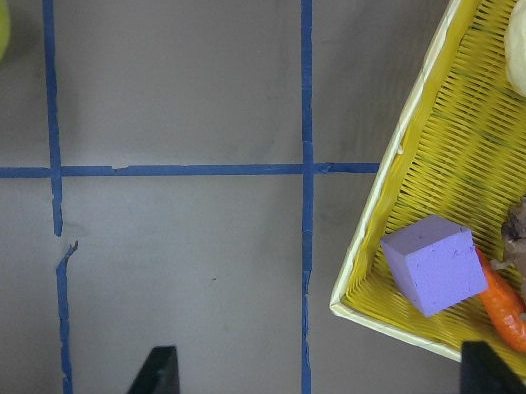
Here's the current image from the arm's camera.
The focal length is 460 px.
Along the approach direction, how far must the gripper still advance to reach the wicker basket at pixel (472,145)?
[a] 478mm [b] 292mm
b
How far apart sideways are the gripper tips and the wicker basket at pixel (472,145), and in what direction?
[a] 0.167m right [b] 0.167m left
a
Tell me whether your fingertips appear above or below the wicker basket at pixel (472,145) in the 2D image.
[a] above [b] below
b
